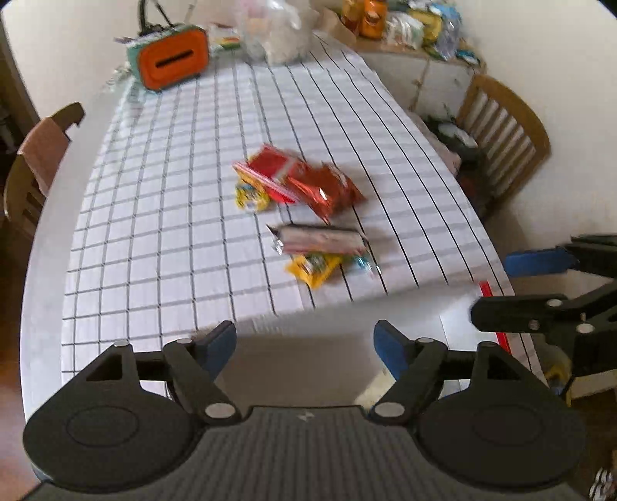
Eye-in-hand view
Query: Locate a yellow sachet with one point. It may not be in the frame, in which case answer missing.
Result: (314,265)
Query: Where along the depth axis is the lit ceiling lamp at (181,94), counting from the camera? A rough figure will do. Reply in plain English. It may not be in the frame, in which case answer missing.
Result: missing
